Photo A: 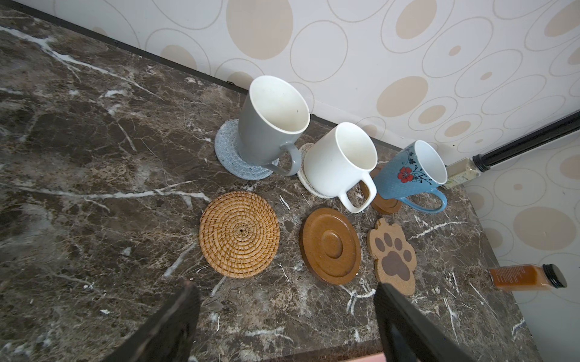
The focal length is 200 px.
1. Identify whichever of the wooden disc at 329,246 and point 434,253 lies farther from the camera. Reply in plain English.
Depth comparison of the wooden disc at 329,246 and point 434,253: the farther is point 434,253.
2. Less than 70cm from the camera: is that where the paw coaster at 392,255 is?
Yes
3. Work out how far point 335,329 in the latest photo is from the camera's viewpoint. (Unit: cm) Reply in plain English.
From the lens, point 335,329 in the latest photo is about 27.4cm away.
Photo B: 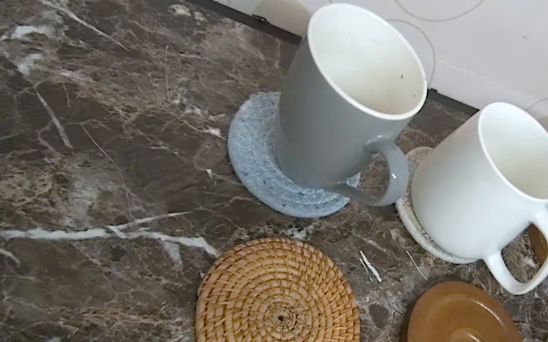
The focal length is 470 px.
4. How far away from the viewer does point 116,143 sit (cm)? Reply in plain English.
Measured from the camera, point 116,143 is 33.3cm away.
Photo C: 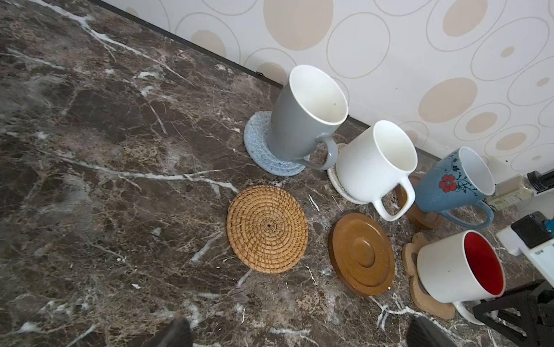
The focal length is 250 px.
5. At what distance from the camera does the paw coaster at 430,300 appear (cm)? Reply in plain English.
The distance from the camera to the paw coaster at 430,300 is 34.6cm.
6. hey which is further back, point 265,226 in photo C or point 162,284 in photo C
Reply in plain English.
Between point 265,226 in photo C and point 162,284 in photo C, the one lying at greater depth is point 265,226 in photo C.
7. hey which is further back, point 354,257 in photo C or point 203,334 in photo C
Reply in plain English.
Between point 354,257 in photo C and point 203,334 in photo C, the object deeper in the scene is point 354,257 in photo C.
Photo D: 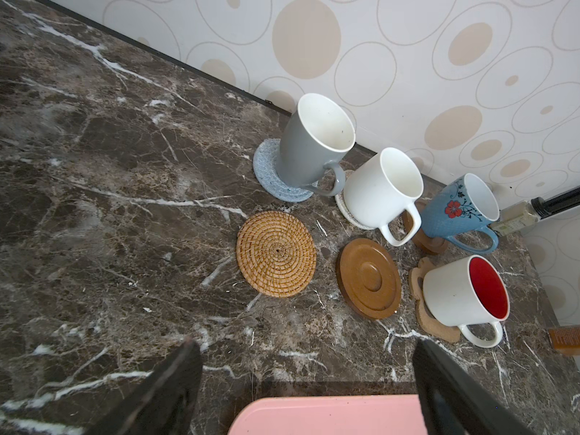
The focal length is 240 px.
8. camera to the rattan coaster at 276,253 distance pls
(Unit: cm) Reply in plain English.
The rattan coaster at 276,253 appears at a camera distance of 30.8cm.
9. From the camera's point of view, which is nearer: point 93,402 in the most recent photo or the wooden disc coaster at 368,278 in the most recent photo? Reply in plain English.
Checking point 93,402 in the most recent photo against the wooden disc coaster at 368,278 in the most recent photo, the one with less depth is point 93,402 in the most recent photo.
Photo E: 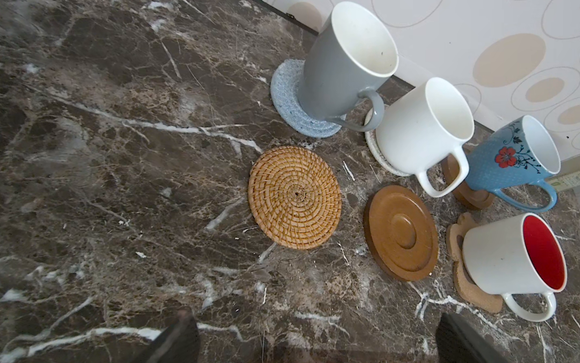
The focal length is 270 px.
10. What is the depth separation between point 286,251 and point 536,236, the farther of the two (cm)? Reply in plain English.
The camera's distance to point 536,236 is greater than its distance to point 286,251 by 5.6cm.
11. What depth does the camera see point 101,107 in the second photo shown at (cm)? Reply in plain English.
Point 101,107 in the second photo shown sits 34.5cm from the camera.
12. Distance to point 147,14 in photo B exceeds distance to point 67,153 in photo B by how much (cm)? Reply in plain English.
With point 67,153 in photo B set to zero depth, point 147,14 in photo B sits at 8.1cm.
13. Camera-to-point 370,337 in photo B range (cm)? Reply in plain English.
Relative to the camera, point 370,337 in photo B sits at a depth of 30.9cm.
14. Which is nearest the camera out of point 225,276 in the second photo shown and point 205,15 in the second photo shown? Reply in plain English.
Looking at point 225,276 in the second photo shown and point 205,15 in the second photo shown, what sits nearer the lens is point 225,276 in the second photo shown.
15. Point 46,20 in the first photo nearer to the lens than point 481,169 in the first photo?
Yes
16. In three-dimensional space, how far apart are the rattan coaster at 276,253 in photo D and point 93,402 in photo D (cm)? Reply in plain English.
In the real scene, the rattan coaster at 276,253 in photo D and point 93,402 in photo D are separated by 19.5cm, point to point.
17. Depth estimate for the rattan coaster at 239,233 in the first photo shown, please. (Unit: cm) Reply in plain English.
The rattan coaster at 239,233 in the first photo shown lies at roughly 26.4cm from the camera.
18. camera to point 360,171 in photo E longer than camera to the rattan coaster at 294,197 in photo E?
Yes
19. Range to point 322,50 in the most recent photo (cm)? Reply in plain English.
From the lens, point 322,50 in the most recent photo is about 25.5cm away.
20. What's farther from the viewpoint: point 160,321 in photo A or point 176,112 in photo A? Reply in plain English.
Between point 160,321 in photo A and point 176,112 in photo A, the one lying at greater depth is point 176,112 in photo A.
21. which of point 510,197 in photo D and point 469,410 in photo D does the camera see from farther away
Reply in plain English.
When point 510,197 in photo D and point 469,410 in photo D are compared by camera distance, the farther is point 510,197 in photo D.
